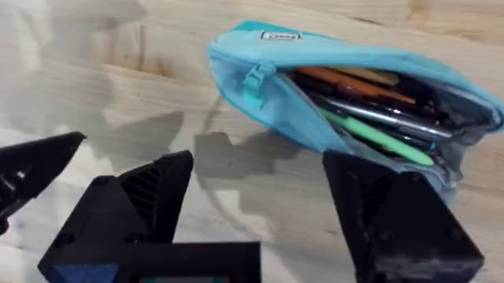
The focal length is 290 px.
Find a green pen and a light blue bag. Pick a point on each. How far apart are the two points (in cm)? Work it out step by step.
Green pen: pixel (378, 135), depth: about 23.4 cm
Light blue bag: pixel (260, 47), depth: about 20.6 cm
Difference in the image plane: about 11.5 cm
Depth difference = 23.4 - 20.6 = 2.8 cm
Total distance = sqrt(difference in the image plane^2 + depth difference^2) = sqrt(11.5^2 + 2.8^2) = 11.8 cm
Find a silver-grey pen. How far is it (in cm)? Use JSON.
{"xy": [384, 117], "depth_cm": 23.6}
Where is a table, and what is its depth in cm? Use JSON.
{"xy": [94, 86], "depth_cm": 30.0}
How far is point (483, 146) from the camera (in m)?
0.276
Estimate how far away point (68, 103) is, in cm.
30.4
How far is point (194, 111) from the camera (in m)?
0.294
